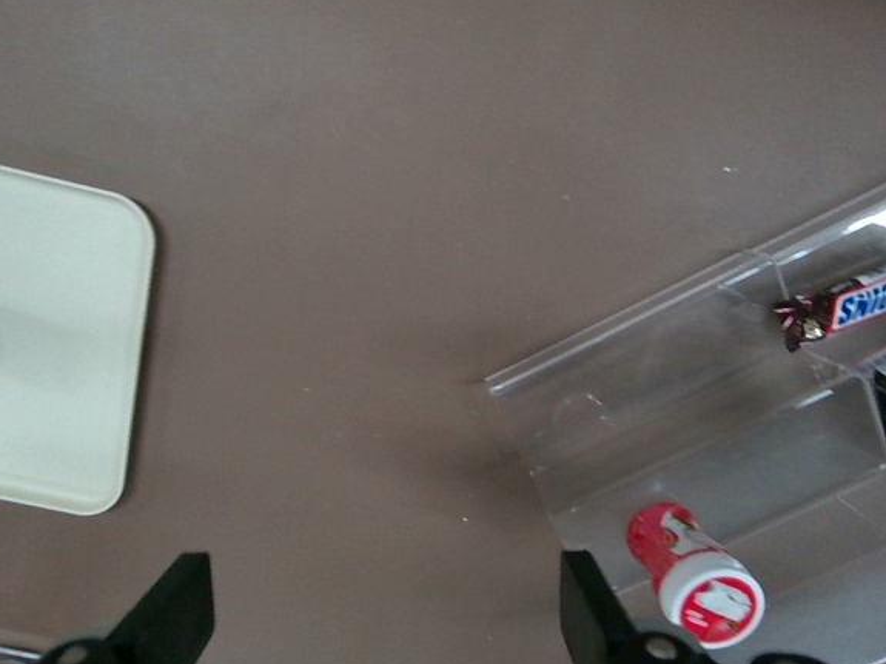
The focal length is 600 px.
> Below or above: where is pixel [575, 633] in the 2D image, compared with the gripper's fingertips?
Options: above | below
below
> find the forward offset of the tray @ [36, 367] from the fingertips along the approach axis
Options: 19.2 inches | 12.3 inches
12.3 inches
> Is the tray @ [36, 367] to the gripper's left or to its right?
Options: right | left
left
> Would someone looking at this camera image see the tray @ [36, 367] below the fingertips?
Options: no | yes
no
